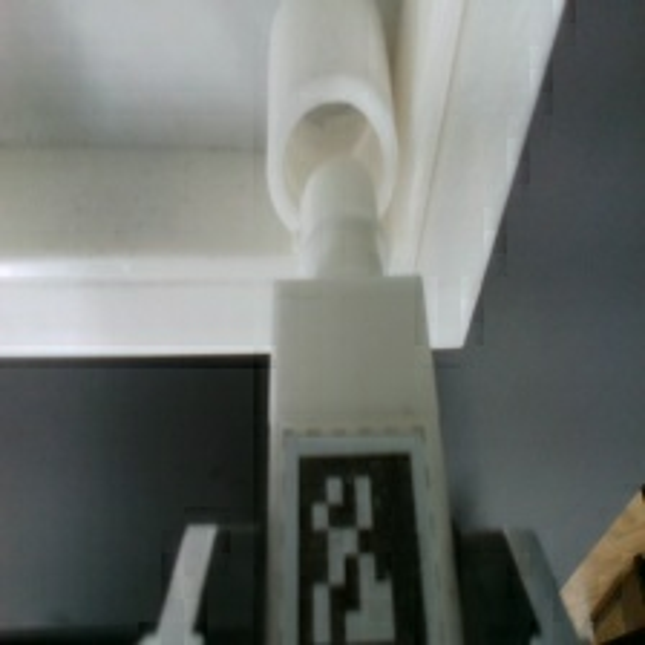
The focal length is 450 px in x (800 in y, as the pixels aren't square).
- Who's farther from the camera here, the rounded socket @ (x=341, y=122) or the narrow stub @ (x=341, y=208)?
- The rounded socket
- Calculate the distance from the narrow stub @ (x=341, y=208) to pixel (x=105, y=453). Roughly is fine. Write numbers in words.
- Nineteen centimetres
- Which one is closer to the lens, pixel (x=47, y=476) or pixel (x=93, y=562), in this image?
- Pixel (x=47, y=476)
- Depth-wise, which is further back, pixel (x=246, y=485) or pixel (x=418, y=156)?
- Pixel (x=246, y=485)
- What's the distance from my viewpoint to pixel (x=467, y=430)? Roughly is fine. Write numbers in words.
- Twenty-four centimetres
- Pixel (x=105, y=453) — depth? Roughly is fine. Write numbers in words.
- Twenty-four centimetres
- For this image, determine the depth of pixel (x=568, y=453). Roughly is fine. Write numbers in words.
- Twenty-six centimetres
